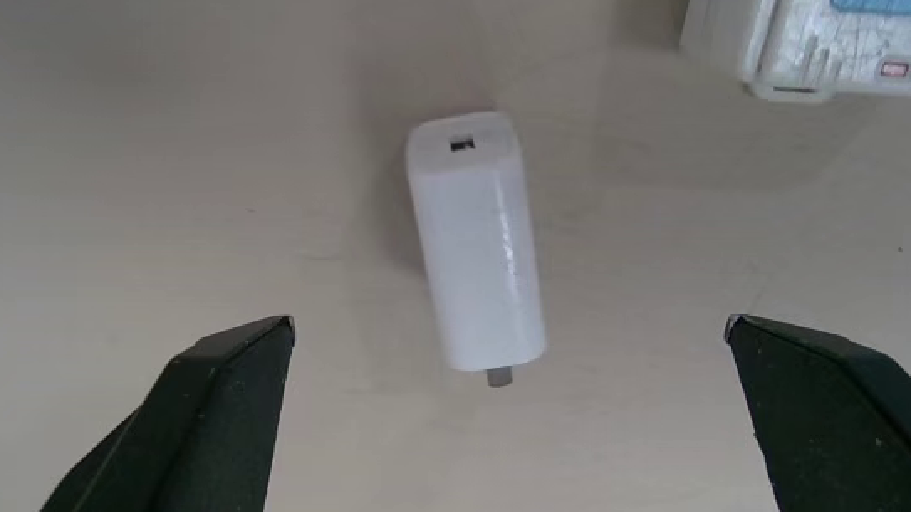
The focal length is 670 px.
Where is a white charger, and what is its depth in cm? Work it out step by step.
Pixel: (478, 239)
Edges: (425, 261), (533, 239)
Apparent span = √((533 − 425)² + (261 − 239)²) = 110 px
Real span ≈ 2.3 cm
Depth = focal length × real span ÷ apparent span = 670 × 2.3 ÷ 110 = 14.0 cm
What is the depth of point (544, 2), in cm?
14.3
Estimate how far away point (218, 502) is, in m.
0.07
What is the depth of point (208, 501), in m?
0.07
